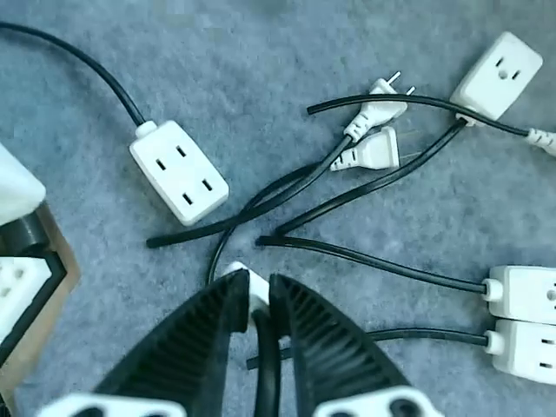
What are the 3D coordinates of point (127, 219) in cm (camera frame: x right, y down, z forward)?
(-8.4, 0.5, 20.5)

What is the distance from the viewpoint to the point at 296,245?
0.21m

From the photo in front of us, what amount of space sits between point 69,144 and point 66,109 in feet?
0.07

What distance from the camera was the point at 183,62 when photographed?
0.23m

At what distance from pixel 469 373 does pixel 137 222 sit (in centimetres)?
19.6

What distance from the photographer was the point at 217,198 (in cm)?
19.8

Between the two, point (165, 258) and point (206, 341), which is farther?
point (165, 258)

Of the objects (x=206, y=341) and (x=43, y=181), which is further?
(x=43, y=181)

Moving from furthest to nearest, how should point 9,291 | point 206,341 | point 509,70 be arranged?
point 509,70 > point 9,291 > point 206,341

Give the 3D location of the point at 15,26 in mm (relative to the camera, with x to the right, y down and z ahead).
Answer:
(-149, -100, 212)

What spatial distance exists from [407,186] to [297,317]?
0.15m

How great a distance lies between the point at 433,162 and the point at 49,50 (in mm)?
227

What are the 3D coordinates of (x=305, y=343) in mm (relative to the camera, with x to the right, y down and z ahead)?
(4, 32, 95)

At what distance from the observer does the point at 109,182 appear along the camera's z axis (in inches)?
8.18

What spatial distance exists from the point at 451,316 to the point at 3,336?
0.22 m

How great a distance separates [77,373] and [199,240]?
85mm

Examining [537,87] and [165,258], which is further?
[537,87]

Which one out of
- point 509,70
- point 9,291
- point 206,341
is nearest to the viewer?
point 206,341

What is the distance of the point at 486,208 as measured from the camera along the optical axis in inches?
9.19

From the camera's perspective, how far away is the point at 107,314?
0.20 meters

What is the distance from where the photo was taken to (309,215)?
0.696 ft

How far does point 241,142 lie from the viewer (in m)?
0.22

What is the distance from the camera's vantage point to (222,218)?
0.21 m
